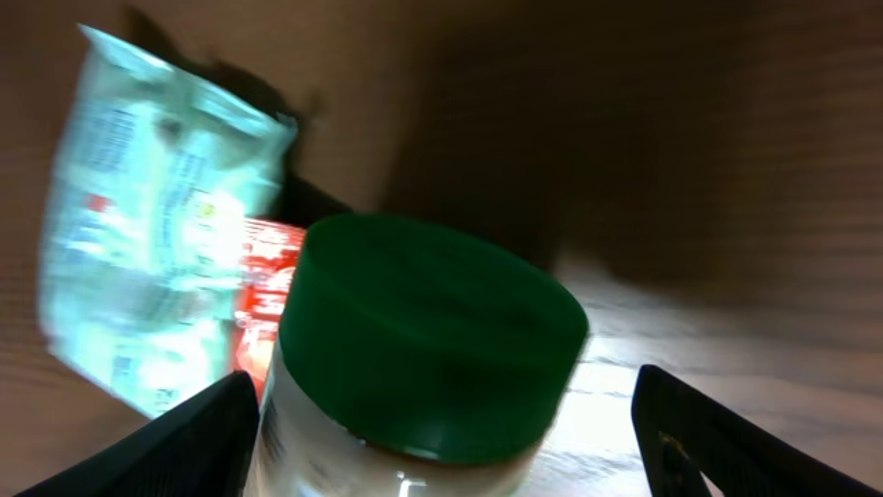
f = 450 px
[request] Of the green-lidded jar and the packet located at column 170, row 152, is the green-lidded jar the one that isn't nearer the camera?
[reply] no
[request] Assuming they are the same real size, which would fill less of this camera's frame, the green-lidded jar or the packet located at column 170, row 152?
[reply] the packet
[request] If this photo were flipped horizontally, left to right, would the packet located at column 170, row 152 be on the right or left side of the green-lidded jar?
[reply] right
[request] Reading the photo as a north-up map, which of the green-lidded jar or the packet located at column 170, row 152 would you reach first when walking in from its southern edge?
[reply] the green-lidded jar
[request] Loading items starting from the right side of the image, is the green-lidded jar loaded after or before the packet located at column 170, row 152?
[reply] before
[request] If the photo is trimmed a little at a time from the bottom, which of the green-lidded jar or the packet located at column 170, row 152 gets cut off first?
[reply] the green-lidded jar
